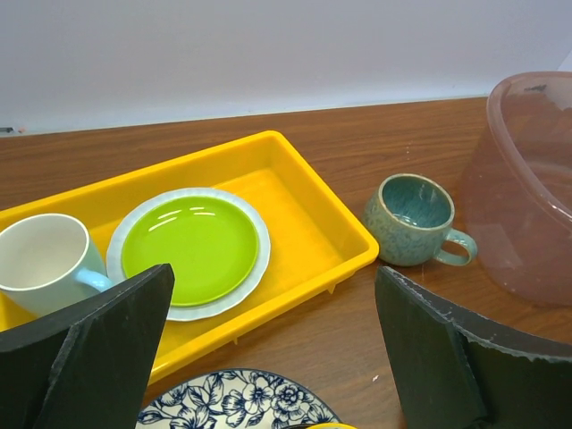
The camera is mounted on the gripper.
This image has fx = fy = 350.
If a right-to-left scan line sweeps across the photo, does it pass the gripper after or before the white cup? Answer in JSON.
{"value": "before"}
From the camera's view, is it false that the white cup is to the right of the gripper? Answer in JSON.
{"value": "yes"}
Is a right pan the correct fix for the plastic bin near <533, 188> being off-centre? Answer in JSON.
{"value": "yes"}
